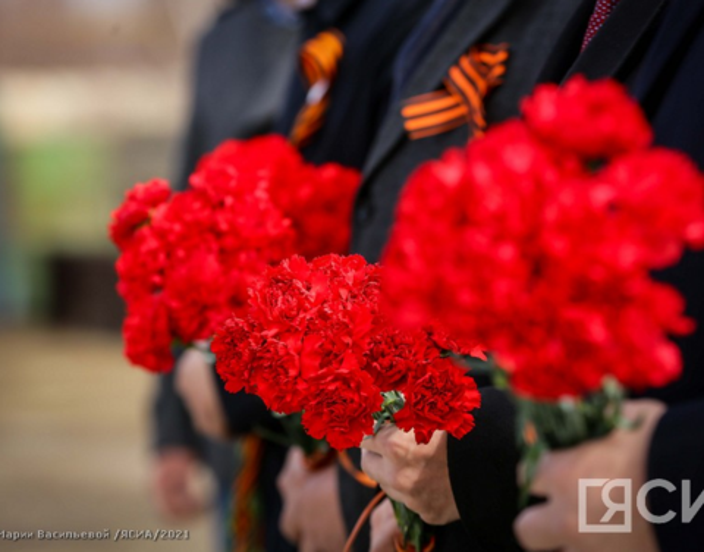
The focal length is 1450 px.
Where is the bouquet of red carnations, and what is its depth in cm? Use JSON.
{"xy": [219, 240], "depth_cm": 114.4}
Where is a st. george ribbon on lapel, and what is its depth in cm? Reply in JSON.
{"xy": [458, 94], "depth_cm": 124.7}
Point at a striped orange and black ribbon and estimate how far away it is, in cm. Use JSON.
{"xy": [317, 82], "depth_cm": 156.3}
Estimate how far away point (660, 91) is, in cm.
104.4
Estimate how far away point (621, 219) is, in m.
0.819
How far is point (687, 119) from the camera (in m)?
1.009
